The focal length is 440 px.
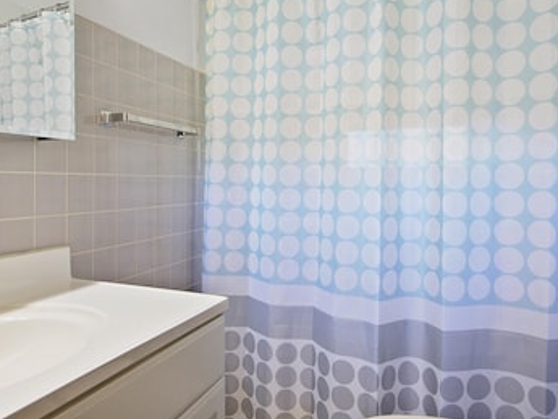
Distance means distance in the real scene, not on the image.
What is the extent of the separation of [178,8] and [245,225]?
857 millimetres

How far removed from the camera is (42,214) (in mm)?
1021

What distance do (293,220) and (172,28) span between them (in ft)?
2.73

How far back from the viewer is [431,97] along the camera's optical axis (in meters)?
1.43

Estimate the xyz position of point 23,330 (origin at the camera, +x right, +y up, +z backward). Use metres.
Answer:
(-0.49, -0.23, -0.80)

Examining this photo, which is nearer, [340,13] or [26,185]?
[26,185]

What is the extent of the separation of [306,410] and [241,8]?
59.6 inches

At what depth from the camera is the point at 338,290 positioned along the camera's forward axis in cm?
153

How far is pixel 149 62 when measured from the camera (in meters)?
1.41

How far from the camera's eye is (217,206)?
1696 millimetres

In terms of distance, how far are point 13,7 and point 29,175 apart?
1.29 feet

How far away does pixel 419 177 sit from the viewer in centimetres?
147

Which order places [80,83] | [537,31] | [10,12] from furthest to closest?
[537,31] → [80,83] → [10,12]

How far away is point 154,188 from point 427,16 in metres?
1.05

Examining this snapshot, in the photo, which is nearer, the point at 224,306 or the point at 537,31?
the point at 224,306

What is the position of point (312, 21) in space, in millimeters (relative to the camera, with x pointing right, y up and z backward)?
(112, 667, -1539)

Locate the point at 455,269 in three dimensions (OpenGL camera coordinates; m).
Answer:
(0.53, -0.18, -1.45)

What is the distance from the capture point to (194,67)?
66.8 inches

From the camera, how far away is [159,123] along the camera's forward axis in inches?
52.3

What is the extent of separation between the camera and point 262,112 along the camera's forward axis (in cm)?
162

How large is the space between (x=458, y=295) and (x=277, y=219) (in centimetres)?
62

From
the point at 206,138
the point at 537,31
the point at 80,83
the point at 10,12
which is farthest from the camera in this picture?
the point at 206,138

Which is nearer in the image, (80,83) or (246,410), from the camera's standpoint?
(80,83)
